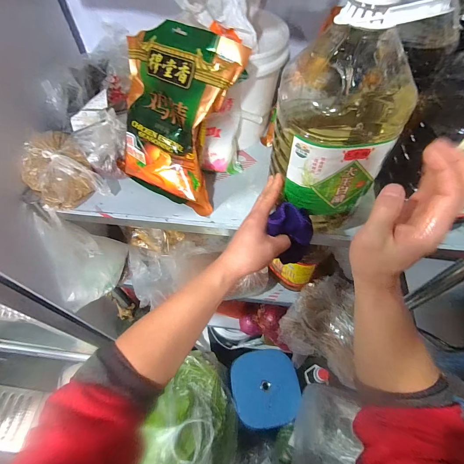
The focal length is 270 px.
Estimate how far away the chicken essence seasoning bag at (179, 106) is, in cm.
45.0
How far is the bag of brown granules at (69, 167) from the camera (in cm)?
50.9
